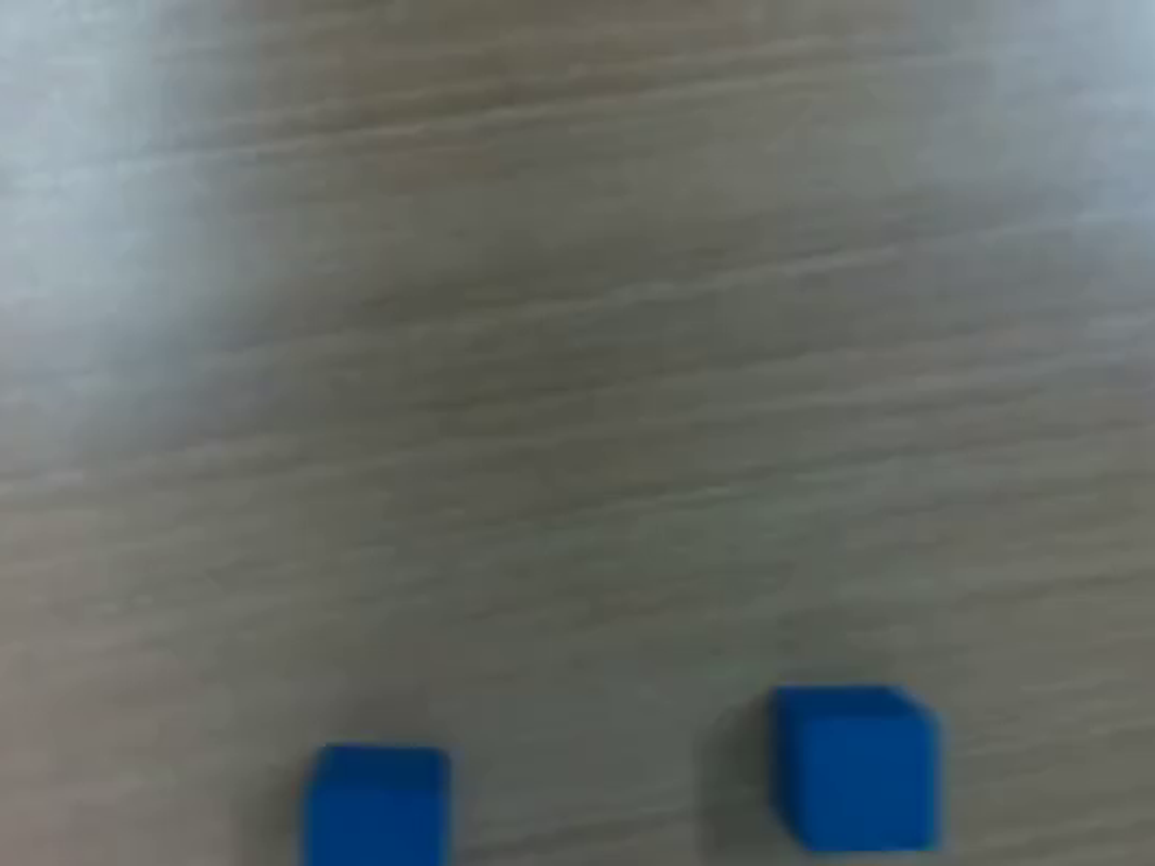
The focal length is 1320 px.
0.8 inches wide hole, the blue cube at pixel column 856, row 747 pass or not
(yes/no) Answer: No
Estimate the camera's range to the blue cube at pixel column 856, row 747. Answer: It's roughly 24.7 centimetres from the lens.
